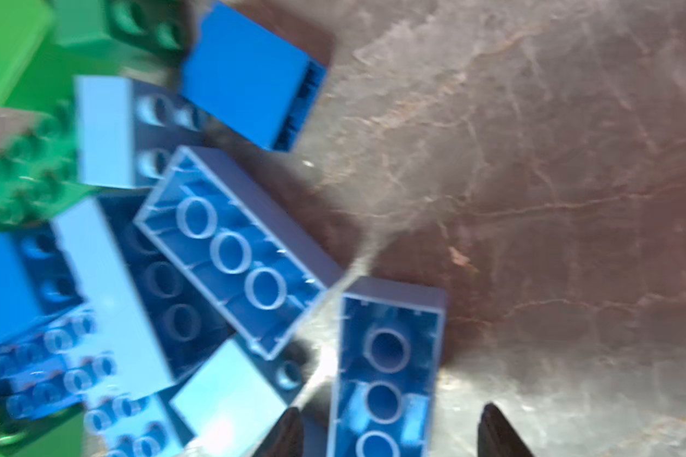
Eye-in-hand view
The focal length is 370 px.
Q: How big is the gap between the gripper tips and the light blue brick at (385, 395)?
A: 2.0 centimetres
